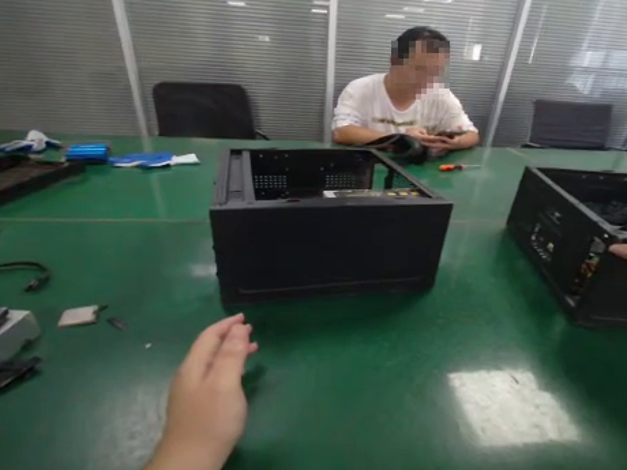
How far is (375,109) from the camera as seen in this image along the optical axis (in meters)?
1.59

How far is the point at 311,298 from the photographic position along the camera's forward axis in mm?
548

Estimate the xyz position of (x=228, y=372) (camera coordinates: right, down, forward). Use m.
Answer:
(-0.060, 0.133, 0.326)

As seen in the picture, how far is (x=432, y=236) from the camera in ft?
1.74

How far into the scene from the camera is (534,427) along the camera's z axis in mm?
360

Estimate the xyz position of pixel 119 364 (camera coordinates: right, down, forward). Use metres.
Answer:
(-0.190, 0.171, 0.462)

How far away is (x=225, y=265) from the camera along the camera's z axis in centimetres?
51.0

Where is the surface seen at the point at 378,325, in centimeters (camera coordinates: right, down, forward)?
(7.9, 14.4, 50.6)

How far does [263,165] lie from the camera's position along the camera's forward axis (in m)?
0.81

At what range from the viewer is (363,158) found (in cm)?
82.2

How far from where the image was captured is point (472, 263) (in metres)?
0.68

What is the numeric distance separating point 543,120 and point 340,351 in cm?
233.0

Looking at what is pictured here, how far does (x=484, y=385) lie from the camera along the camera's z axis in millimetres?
412

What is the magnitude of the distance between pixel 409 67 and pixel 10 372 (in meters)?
1.40
